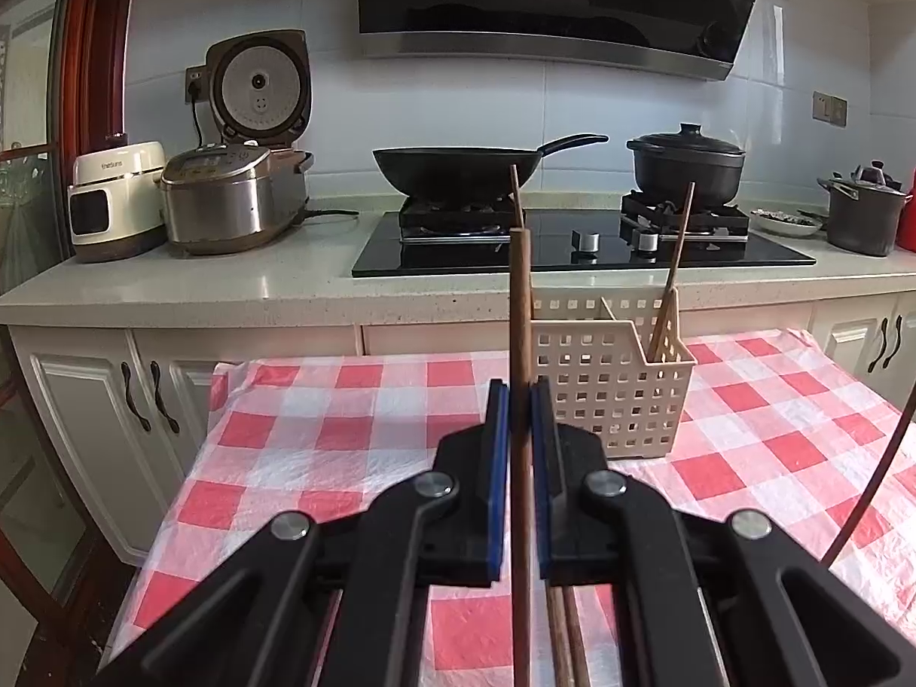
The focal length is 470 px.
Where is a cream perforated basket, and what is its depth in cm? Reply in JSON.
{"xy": [590, 337], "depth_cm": 36.5}
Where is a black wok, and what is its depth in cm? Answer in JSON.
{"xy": [453, 177], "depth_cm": 73.4}
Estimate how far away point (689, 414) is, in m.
0.48
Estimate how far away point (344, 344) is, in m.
0.58
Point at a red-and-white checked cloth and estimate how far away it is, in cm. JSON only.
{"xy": [779, 432], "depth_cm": 43.8}
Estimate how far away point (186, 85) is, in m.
0.90
